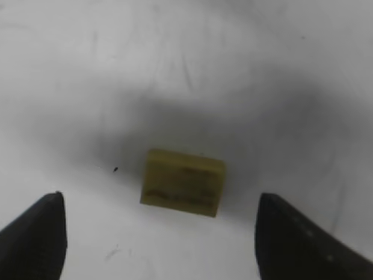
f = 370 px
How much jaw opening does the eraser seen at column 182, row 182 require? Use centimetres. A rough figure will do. 3
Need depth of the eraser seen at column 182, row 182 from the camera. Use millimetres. 145
